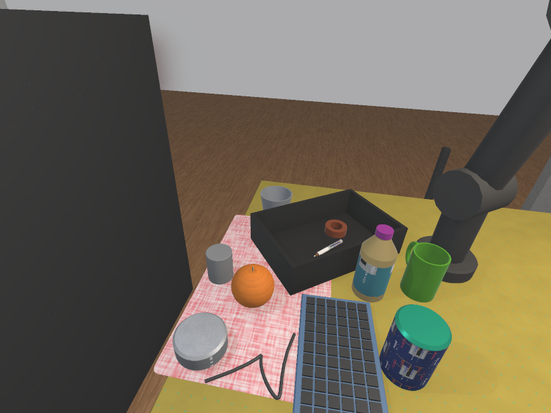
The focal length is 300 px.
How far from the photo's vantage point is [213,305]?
558mm

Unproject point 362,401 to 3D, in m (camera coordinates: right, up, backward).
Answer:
(0.121, -0.271, -0.410)

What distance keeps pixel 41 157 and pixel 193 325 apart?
1.376 ft

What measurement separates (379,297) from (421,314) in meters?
0.15

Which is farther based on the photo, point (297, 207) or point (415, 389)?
point (297, 207)

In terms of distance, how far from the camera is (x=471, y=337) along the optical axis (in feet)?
1.71

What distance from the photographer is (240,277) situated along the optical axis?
1.737 feet

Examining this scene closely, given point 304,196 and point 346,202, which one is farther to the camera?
point 304,196

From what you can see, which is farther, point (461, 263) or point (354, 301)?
point (461, 263)

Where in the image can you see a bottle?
(375, 265)

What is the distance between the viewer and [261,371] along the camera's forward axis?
17.83 inches

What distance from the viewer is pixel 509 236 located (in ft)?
2.56

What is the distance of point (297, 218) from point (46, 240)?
541mm

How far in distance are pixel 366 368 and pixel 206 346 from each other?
24.6 centimetres

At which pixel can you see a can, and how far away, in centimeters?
(414,346), 39.1 centimeters

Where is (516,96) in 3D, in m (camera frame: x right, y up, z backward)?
(0.373, 0.171, -0.456)

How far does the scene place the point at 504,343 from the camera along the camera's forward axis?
0.51 m

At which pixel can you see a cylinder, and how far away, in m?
(220, 263), 0.573 m

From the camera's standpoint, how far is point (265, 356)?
477mm

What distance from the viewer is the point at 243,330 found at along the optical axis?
517 mm
